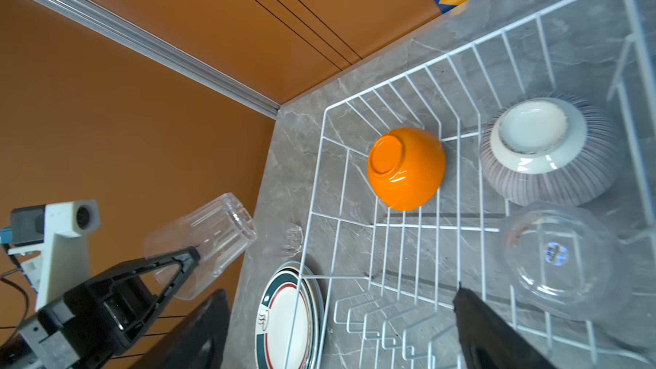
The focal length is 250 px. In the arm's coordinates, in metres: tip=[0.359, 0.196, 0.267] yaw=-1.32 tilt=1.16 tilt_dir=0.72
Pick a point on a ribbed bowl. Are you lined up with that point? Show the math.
Ribbed bowl: pixel (540, 184)
Where the gripper would land if it went straight down: (514, 299)
Error right in the picture ≈ 0.059 m
Error up in the picture ≈ 0.084 m
Picture right, in the arm's axes = (cos(yaw), sin(yaw)) = (cos(-1.32), sin(-1.32)) = (0.248, -0.969)
Picture up, in the arm's axes = (-sin(yaw), cos(yaw)) = (0.969, 0.248)
Move = error right · picture right + error up · picture up = 0.059 · (0.248, -0.969) + 0.084 · (0.969, 0.248) = (0.096, -0.036) m
Goal = tip + move = (0.359, 0.196) + (0.096, -0.036) = (0.455, 0.160) m
Length of the move = √(0.096² + (-0.036)²) = 0.103 m
Lined up (within 0.02 m)? 0.103 ≥ 0.02, so no
